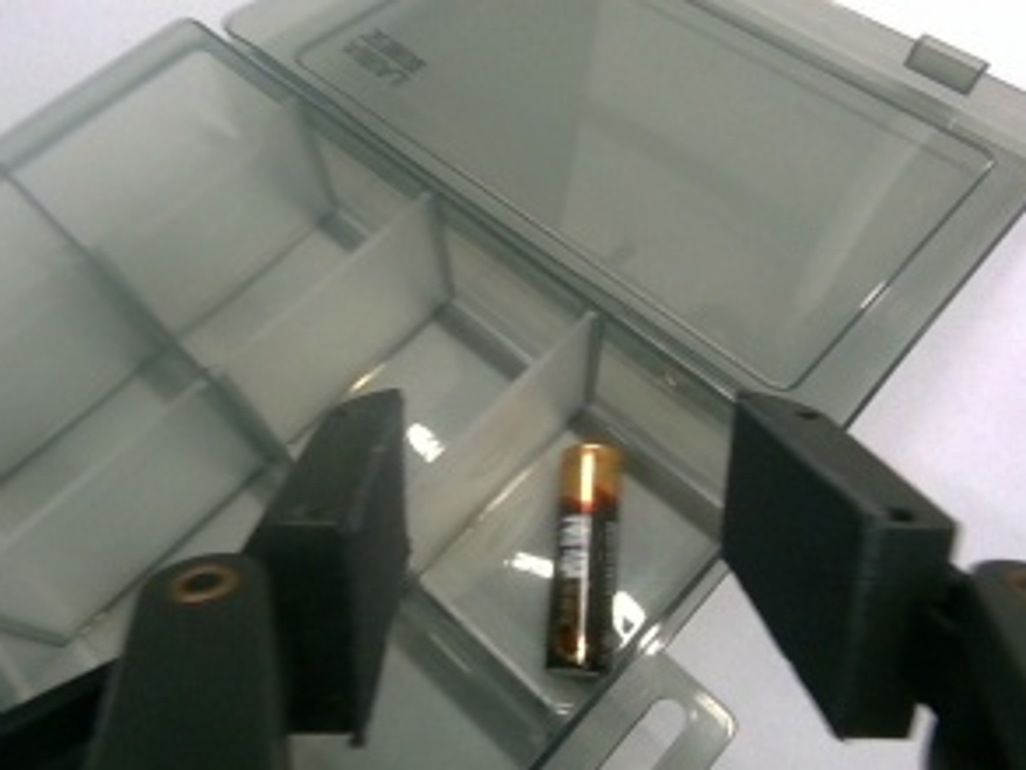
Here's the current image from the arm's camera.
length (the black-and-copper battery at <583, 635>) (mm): 51
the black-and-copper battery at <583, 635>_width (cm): 1.2
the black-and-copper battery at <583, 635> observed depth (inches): 6.3
